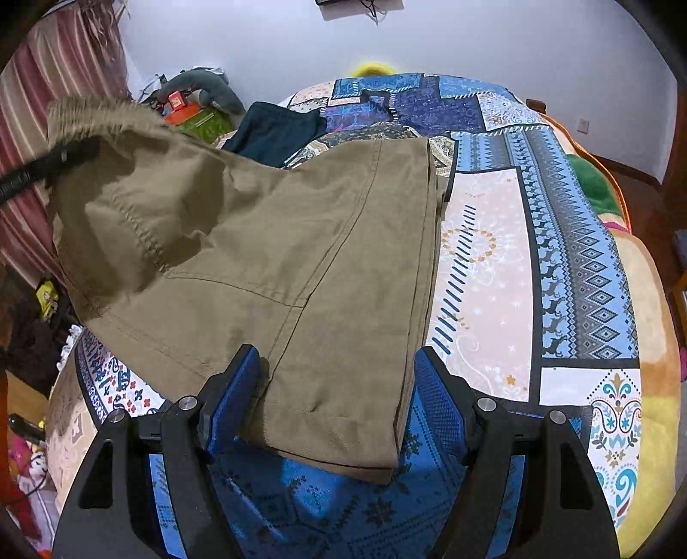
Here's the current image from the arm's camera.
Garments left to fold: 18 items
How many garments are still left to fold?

There are 18 items left to fold.

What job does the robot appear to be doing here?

folding clothes

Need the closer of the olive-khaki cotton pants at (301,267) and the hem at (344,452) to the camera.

Between the olive-khaki cotton pants at (301,267) and the hem at (344,452), the one more in the foreground is the hem.

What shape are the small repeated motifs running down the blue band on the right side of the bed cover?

They are diamond-shaped.

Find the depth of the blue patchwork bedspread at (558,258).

The z-distance from the camera to the blue patchwork bedspread at (558,258) is 15.7 cm.

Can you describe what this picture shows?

Grippers are handling a khaki garment on a bed with a blue patchwork-patterned cover, with a dark folded cloth behind it and a striped curtain to the left.

